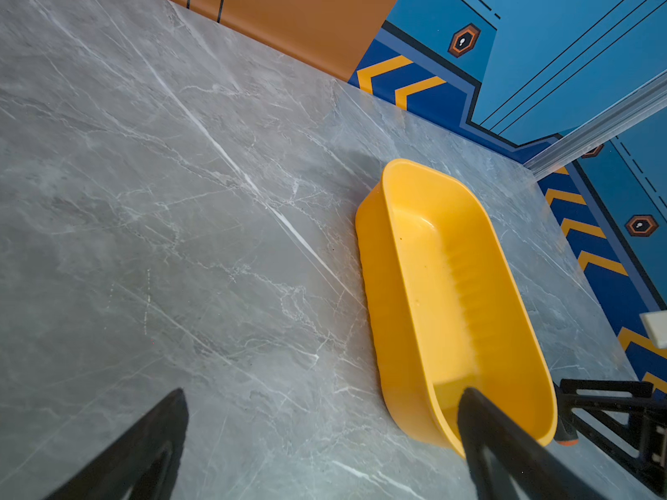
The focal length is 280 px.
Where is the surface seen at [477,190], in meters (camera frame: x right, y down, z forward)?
(0.255, -0.100, 0.502)

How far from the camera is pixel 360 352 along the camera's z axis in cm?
24.4

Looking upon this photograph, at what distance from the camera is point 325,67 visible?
431mm

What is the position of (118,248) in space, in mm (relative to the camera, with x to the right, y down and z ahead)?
(-141, -1, 181)

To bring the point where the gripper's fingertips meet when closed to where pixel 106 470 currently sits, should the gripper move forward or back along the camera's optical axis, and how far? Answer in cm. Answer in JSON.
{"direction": "back", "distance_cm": 3.4}

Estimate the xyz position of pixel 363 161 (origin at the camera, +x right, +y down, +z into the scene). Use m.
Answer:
(0.038, -0.107, 0.359)

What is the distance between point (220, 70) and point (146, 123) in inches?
4.36

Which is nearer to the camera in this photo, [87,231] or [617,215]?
[87,231]

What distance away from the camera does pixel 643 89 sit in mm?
584

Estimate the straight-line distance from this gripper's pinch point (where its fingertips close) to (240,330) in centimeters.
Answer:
12.3

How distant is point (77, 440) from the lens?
13.8cm

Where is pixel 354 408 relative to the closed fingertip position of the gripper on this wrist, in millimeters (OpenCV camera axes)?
(19, 66, 126)

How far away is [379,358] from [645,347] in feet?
2.278

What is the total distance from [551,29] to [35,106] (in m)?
0.650

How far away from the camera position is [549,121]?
0.634 meters

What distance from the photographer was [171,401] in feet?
0.274

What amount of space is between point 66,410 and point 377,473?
0.650 feet

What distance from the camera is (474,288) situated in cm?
33.1

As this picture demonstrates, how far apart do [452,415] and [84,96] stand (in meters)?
0.399

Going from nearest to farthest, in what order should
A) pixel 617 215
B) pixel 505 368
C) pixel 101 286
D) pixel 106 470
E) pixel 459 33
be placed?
pixel 106 470, pixel 101 286, pixel 505 368, pixel 459 33, pixel 617 215

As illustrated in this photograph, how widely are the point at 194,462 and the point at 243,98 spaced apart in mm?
298

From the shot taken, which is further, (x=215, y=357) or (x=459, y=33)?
(x=459, y=33)

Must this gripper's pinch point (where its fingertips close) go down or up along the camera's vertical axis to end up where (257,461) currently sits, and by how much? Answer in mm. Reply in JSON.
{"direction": "down", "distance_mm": 73}

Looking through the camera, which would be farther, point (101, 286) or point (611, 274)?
point (611, 274)

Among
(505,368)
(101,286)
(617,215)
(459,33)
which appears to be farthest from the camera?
(617,215)

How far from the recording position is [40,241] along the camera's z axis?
161mm

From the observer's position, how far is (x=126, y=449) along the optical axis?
66mm
